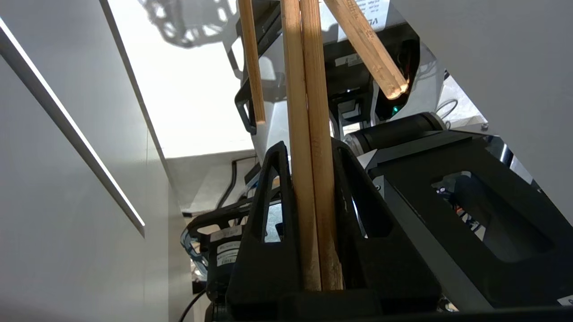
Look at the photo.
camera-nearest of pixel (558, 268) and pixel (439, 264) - Pixel (558, 268)
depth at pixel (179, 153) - 1127 mm
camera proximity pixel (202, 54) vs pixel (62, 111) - Pixel (62, 111)
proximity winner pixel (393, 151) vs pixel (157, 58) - Pixel (393, 151)
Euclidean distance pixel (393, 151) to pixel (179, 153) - 883 mm
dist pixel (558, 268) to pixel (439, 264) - 103 mm
